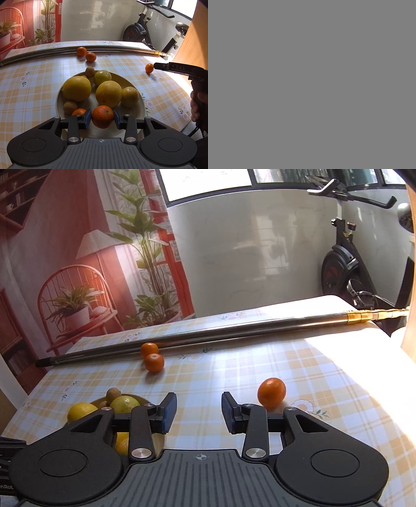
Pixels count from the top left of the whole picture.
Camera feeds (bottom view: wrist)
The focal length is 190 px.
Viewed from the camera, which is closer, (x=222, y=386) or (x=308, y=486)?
(x=308, y=486)

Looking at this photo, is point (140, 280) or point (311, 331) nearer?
point (311, 331)

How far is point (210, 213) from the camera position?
110.9 centimetres

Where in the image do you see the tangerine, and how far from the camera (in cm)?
(271, 392), 21.9 cm

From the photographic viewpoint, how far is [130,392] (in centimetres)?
33.1

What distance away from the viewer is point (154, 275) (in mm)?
1082

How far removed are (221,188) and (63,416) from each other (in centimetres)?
165.1

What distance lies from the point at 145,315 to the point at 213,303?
1.932 ft

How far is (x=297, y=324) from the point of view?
13.75 inches

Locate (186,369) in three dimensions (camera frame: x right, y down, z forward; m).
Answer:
(-0.023, 0.034, 0.350)

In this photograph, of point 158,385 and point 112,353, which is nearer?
point 158,385

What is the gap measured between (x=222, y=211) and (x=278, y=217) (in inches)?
15.82

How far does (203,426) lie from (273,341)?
209 millimetres

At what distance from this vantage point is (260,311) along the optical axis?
1.551ft

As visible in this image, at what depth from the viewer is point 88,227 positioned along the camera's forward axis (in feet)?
2.42

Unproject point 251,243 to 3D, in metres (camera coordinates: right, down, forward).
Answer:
(0.376, -0.768, 1.204)

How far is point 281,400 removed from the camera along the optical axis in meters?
0.22

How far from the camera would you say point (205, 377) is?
31.8 centimetres
